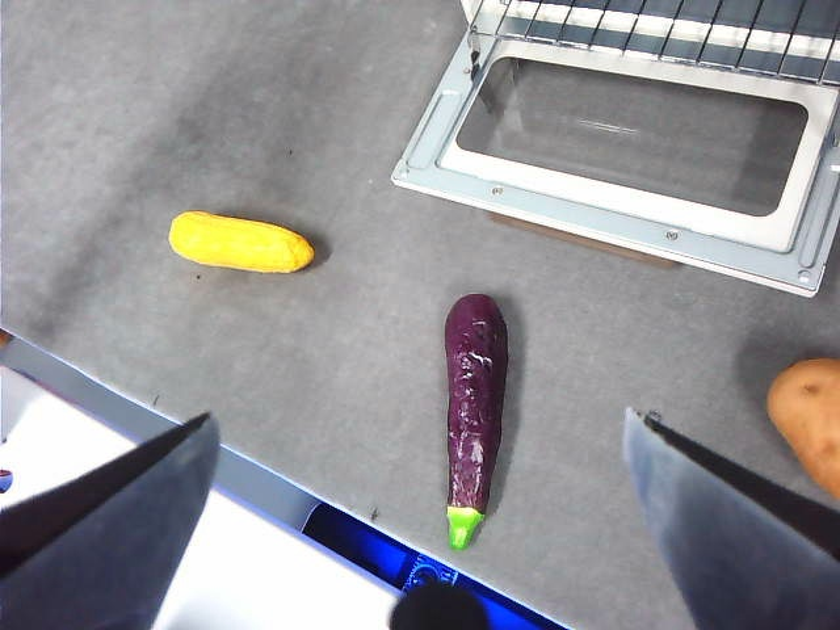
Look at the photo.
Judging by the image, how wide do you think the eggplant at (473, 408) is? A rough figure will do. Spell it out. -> four centimetres
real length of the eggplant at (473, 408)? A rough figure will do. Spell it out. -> sixteen centimetres
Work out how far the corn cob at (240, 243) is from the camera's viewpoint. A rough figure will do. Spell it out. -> forty-eight centimetres
